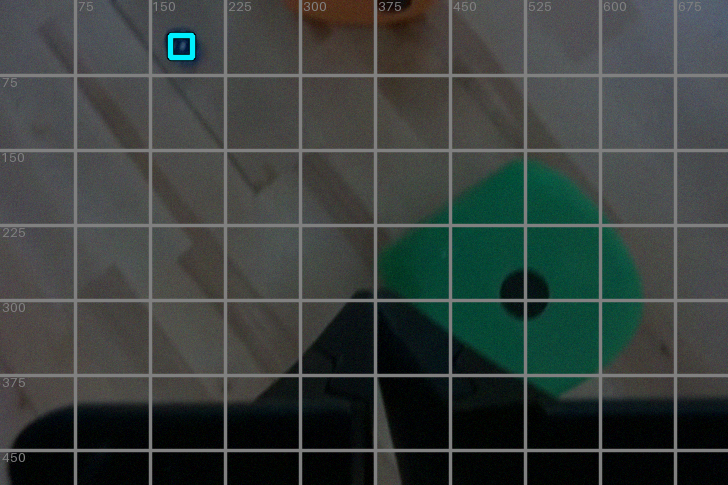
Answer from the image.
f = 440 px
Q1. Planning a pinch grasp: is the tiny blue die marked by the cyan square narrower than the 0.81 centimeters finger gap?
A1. No.

